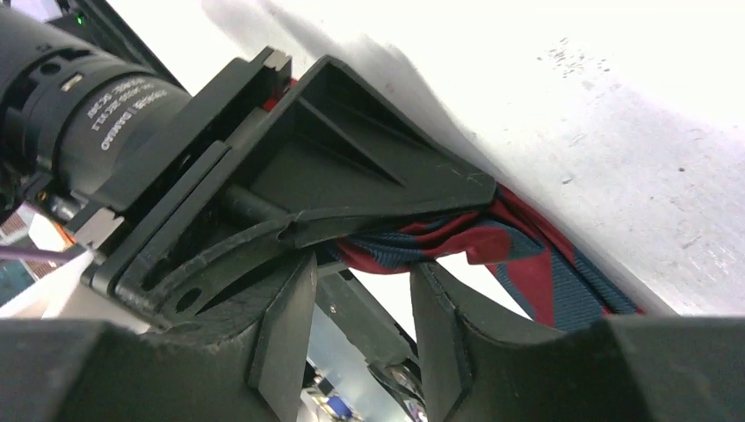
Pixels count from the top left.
Query: In order to align with the fabric seen at (510, 241), should the arm translate left or right?
Result: Right
Query: How far must the jaws travel forward to reach the level of the fabric seen at (510, 241)? Measure in meters.
Result: ~0.007m
